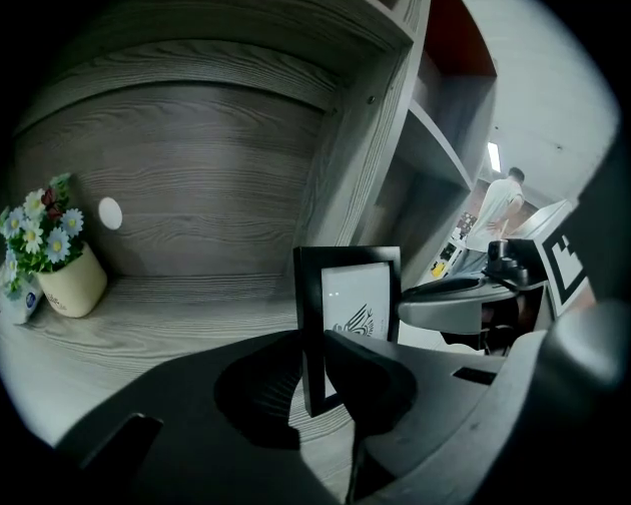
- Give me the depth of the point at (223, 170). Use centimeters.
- 16cm.
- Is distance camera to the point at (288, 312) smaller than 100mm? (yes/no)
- No.
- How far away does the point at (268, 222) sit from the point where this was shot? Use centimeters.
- 23cm.
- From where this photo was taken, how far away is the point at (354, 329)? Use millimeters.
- 123mm.
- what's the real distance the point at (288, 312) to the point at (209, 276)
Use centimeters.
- 15cm.
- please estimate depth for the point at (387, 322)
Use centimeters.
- 14cm.
